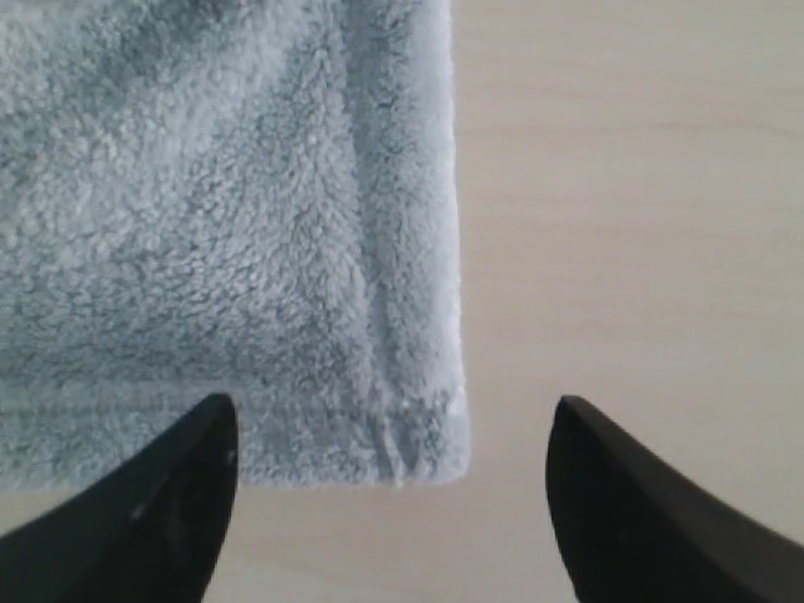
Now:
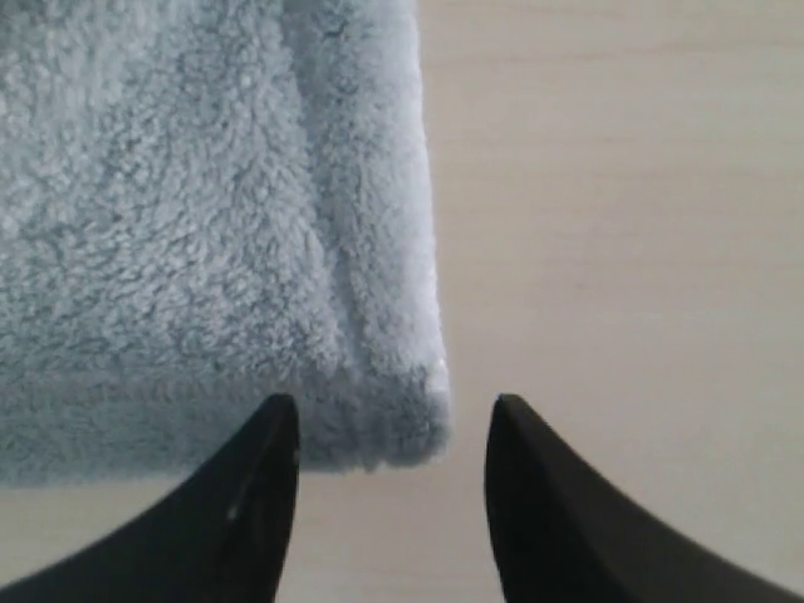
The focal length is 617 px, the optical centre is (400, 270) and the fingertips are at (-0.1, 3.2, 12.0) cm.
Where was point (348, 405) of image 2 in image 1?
[378, 423]
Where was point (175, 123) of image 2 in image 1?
[250, 171]
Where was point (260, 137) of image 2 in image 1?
[320, 185]
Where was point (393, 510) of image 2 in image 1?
[416, 526]
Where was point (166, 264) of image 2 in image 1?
[231, 289]
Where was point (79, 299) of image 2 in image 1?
[154, 316]
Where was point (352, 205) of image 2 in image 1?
[392, 244]
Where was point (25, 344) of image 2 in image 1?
[102, 354]
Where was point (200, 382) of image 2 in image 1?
[249, 396]
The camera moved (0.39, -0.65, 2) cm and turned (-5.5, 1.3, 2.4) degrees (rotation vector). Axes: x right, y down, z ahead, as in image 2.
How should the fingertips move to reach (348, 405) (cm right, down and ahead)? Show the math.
Same point in image 1: (378, 423)
Lens distortion: small
Without the rotation = (378, 423) rotated by (5.5, -1.3, -2.4) degrees = (370, 363)
Parallax in y = 363 - 405 = -42 px
Pixels from centre = 363 - 270 = 93 px
Depth = (focal length · move down - pixels from centre · move ahead) / parallax = (617 · (-0.65) - 93 · 2) / (-42) = (-401.05 - 186) / (-42) = -587.05 / (-42) = 14.0 cm
Right of the camera = (x - centre x) · depth / focal length = (348 - 400) · 14.0 / 617 = -1.2 cm
Down from the camera = (y - centre y) · depth / focal length = (405 - 270) · 14.0 / 617 = 3.1 cm
From the fingertips = (right, down, depth) - fingertips = (-1.2, 3.1, 14.0) - (-0.1, 3.2, 12.0) = (-1.1, -0.1, 2.0) cm
Would closing now pinch that exact spot? no
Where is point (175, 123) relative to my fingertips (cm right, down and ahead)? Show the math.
Same point in image 1: (250, 171)
Lens distortion: small
Without the rotation = (250, 171) rotated by (5.5, -1.3, -2.4) degrees = (227, 115)
Parallax in x = 227 - 175 = 52 px
Pixels from centre = 227 - 400 = -173 px
Depth = (focal length · move right - pixels from centre · move ahead) / parallax = (617 · 0.39 - (-173) · 2) / 52 = (240.63 - (-346)) / 52 = 586.63 / 52 = 11.3 cm
Right of the camera = (x - centre x) · depth / focal length = (175 - 400) · 11.3 / 617 = -4.1 cm
Down from the camera = (y - centre y) · depth / focal length = (123 - 270) · 11.3 / 617 = -2.7 cm
From the fingertips = (right, down, depth) - fingertips = (-4.1, -2.7, 11.3) - (-0.1, 3.2, 12.0) = (-4.0, -5.9, -0.7) cm
Would closing now pinch that exact spot? no
